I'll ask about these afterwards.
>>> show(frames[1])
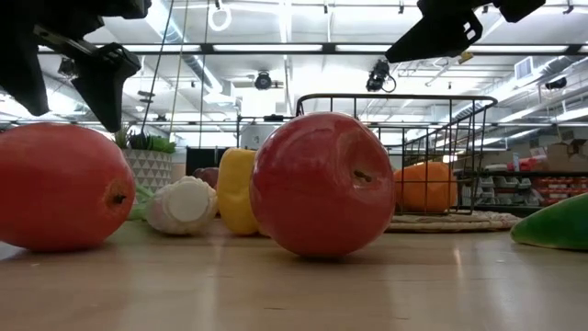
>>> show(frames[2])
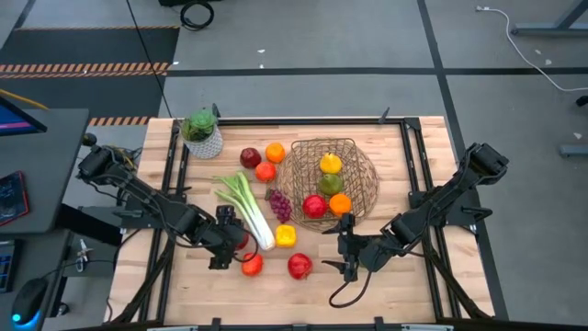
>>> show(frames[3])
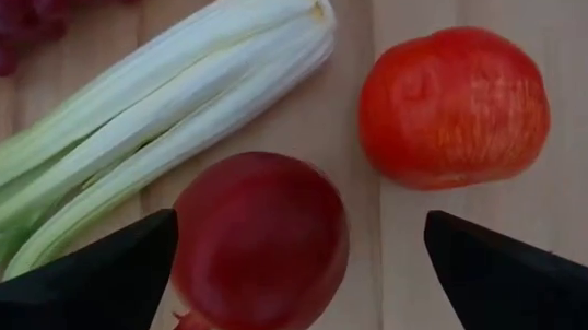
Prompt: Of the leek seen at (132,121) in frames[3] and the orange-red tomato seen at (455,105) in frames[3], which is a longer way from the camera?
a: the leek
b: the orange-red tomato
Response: a

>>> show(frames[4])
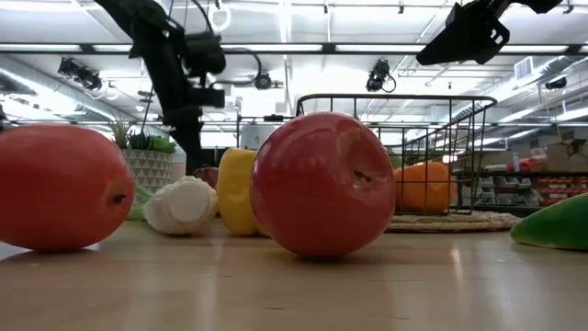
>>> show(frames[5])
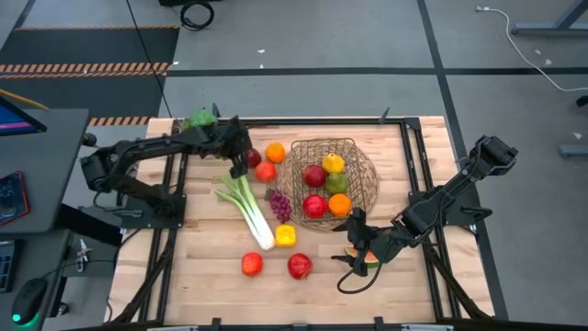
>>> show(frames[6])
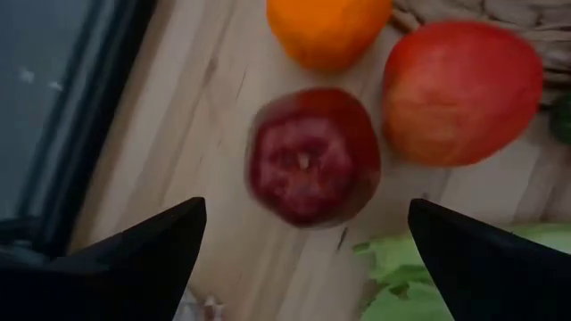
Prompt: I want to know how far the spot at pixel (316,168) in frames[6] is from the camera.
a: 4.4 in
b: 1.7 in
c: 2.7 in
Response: a

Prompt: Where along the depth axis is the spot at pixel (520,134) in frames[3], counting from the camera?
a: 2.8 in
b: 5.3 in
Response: b

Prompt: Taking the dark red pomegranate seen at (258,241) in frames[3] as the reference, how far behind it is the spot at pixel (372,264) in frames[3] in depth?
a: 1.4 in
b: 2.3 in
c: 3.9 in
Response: b

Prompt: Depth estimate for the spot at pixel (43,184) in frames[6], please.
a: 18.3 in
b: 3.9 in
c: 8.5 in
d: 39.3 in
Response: c

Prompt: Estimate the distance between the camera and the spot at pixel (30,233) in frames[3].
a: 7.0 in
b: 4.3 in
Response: a

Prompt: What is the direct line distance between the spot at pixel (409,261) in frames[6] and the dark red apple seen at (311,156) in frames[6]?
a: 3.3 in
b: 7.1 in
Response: a

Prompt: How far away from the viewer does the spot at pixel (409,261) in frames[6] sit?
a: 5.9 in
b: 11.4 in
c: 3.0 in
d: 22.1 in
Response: a

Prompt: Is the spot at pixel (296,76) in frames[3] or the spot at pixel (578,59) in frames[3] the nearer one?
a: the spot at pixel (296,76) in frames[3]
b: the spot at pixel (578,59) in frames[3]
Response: a

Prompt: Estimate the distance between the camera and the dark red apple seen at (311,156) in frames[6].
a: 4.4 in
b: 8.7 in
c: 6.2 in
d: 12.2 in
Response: a

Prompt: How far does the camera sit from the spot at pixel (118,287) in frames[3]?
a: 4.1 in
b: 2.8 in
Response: b

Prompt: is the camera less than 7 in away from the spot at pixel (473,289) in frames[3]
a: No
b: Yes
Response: b

